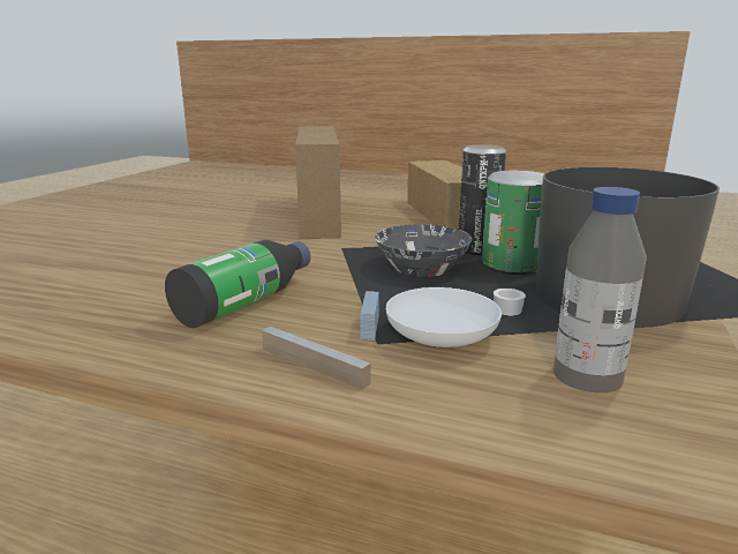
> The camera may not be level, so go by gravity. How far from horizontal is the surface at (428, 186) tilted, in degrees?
approximately 90 degrees
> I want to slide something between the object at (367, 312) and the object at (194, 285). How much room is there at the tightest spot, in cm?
approximately 9 centimeters
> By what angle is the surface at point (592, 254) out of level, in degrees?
approximately 67 degrees
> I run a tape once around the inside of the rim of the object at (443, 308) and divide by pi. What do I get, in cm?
approximately 10 centimeters
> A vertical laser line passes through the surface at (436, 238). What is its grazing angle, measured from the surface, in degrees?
approximately 32 degrees
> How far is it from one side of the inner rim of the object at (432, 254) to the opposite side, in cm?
approximately 11 centimeters
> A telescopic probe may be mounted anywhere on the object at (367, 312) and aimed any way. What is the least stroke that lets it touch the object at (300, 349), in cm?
approximately 5 centimeters
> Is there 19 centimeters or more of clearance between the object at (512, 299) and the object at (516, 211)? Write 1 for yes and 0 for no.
0
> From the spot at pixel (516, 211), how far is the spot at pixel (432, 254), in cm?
approximately 11 centimeters
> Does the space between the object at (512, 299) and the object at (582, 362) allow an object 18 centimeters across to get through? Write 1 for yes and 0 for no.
0
